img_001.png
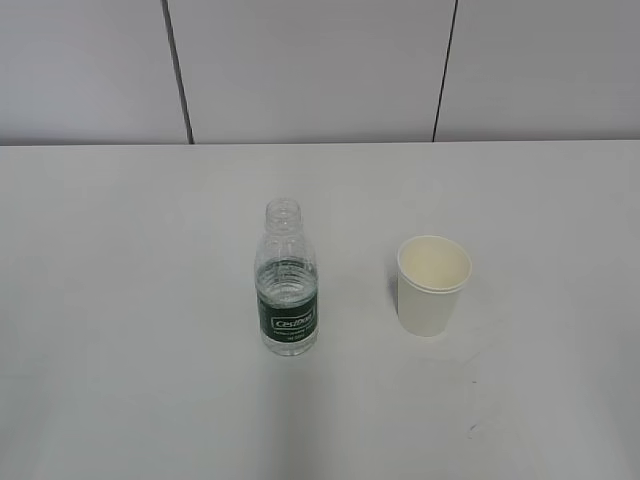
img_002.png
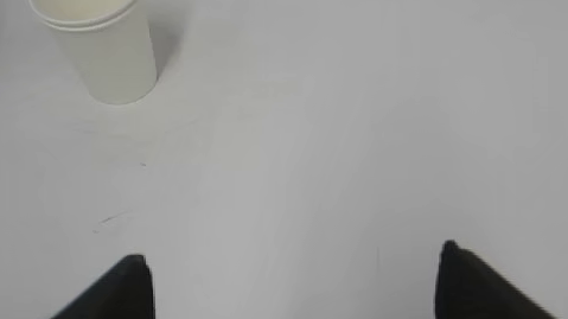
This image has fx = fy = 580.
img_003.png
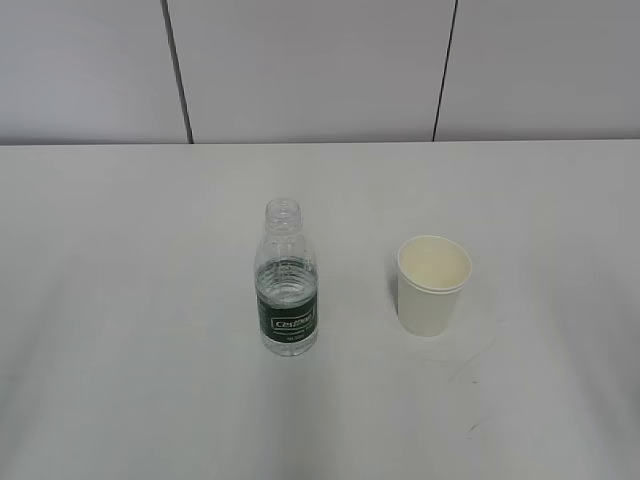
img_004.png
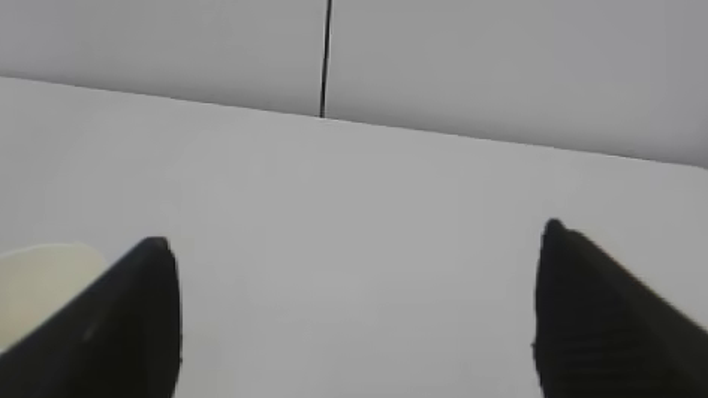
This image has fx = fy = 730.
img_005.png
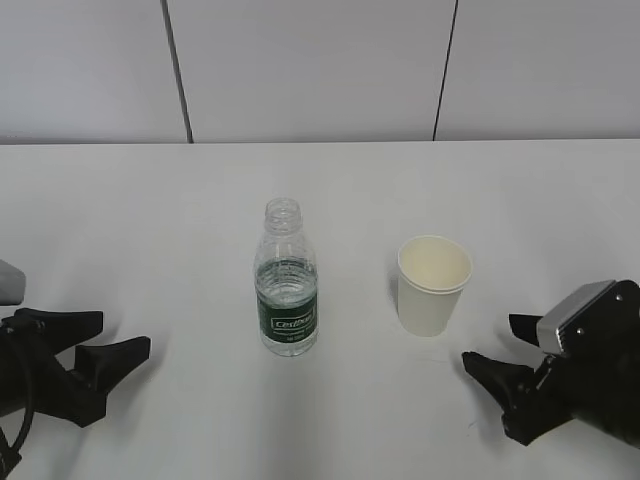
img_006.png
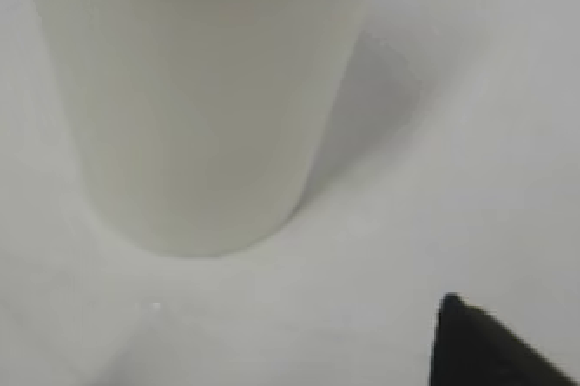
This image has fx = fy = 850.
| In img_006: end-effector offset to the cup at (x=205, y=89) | 0.0 inches to the left, 1.1 inches up, 1.5 inches forward |
